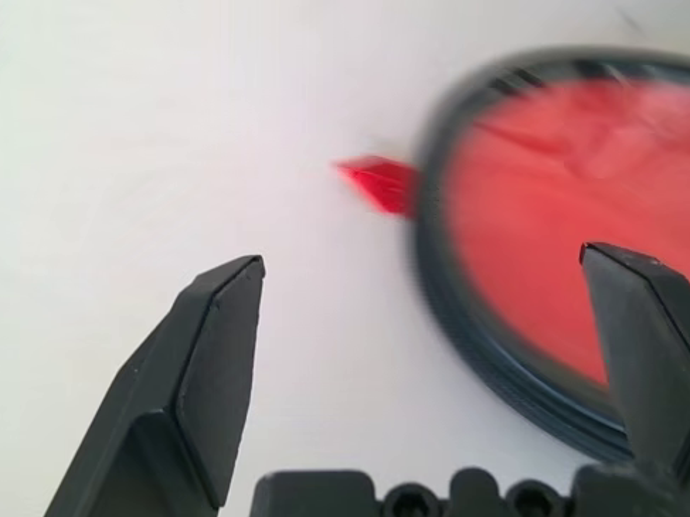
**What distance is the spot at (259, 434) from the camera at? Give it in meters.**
0.160 meters

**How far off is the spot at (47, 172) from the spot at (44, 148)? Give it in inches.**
0.5 inches

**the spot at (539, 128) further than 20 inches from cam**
no

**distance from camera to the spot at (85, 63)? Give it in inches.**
10.3 inches

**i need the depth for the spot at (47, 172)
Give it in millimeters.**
219 millimeters

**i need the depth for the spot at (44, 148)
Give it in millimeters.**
226 millimeters

